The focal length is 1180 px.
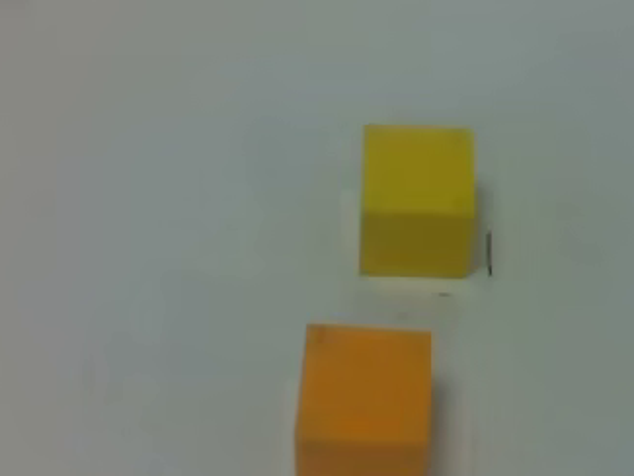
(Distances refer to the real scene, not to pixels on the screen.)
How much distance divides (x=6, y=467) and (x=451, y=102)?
23.1cm

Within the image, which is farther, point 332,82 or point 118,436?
point 332,82

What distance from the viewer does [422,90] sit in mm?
506

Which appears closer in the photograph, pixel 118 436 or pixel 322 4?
pixel 118 436

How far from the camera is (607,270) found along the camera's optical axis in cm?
44.7

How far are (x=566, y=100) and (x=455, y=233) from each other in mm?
118

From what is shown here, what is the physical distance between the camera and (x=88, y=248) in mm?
450

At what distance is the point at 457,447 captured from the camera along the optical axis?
39.8 centimetres

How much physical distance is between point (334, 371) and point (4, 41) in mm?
235

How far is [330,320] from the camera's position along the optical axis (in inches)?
16.95

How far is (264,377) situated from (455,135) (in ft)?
0.369

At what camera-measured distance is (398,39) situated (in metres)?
0.526

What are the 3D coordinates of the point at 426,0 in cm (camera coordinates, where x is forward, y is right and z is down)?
(54.3, 5.0, -10.8)

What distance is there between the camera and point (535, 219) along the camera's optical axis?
18.20 inches

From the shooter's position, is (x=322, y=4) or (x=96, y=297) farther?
(x=322, y=4)

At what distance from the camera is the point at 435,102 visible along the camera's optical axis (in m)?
0.502

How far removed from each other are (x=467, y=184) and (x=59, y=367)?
15.4cm

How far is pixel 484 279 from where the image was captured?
17.45 inches

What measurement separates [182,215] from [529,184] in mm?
138

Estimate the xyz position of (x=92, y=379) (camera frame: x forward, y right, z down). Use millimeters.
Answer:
(414, -76, 48)

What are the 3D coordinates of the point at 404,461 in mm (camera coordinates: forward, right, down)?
(365, 27, 69)
